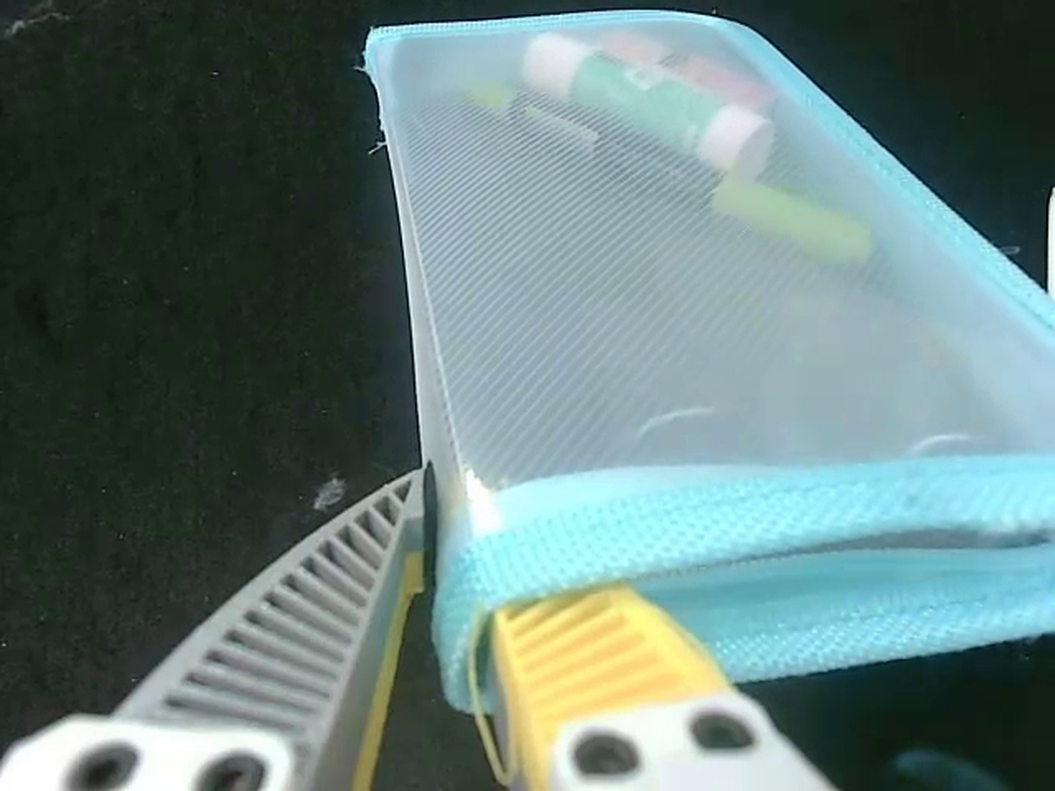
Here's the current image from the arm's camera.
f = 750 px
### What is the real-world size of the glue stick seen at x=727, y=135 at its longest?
Roughly 0.084 meters

